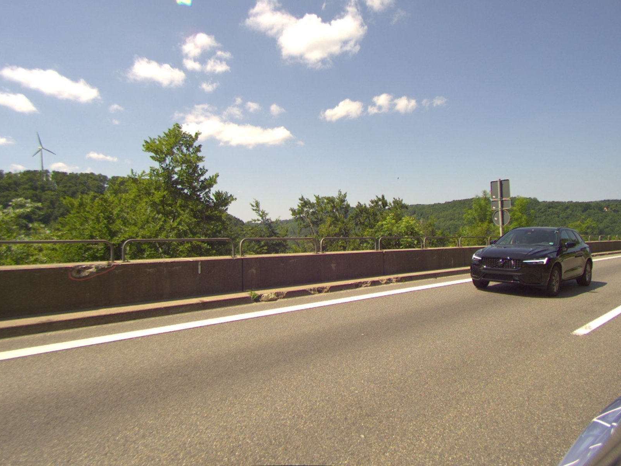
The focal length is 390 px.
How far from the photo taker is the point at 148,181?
1596cm

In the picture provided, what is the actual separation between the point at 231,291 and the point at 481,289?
20.6 ft

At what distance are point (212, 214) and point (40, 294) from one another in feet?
29.9

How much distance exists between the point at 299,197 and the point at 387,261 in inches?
412

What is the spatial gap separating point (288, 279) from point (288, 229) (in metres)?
8.96

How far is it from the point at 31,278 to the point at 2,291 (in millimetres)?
385

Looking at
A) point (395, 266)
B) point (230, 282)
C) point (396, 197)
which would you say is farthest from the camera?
point (396, 197)

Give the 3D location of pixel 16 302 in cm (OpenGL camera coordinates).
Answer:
(-441, -101, -563)

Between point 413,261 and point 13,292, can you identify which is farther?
point 413,261

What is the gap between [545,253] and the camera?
923 cm

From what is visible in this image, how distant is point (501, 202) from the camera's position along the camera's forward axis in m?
18.2

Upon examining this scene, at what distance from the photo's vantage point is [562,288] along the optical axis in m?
9.52

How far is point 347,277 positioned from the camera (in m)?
10.6

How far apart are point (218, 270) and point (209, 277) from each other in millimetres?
222

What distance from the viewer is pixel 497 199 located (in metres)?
18.4

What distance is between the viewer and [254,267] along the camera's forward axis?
27.9 feet

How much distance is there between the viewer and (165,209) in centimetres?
1677

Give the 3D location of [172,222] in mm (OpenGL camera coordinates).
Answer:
(-4723, 358, -13044)

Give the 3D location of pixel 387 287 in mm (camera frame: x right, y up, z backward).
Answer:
(1947, -1335, -9921)

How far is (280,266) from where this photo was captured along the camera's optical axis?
9029 mm

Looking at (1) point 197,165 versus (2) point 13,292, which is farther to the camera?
(1) point 197,165

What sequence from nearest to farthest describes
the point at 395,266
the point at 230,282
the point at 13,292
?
1. the point at 13,292
2. the point at 230,282
3. the point at 395,266

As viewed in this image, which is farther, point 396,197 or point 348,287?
point 396,197
